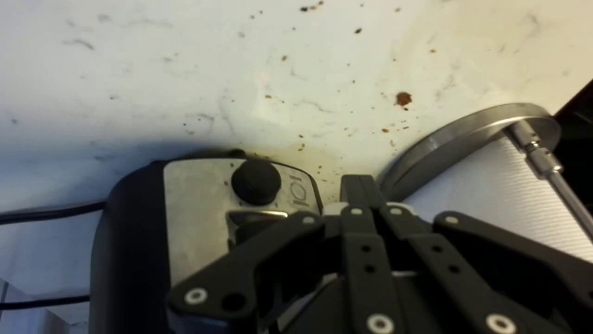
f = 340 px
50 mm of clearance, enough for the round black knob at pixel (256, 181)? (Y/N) Y
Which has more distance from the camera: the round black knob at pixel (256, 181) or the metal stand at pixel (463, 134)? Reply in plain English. The farther one is the metal stand.
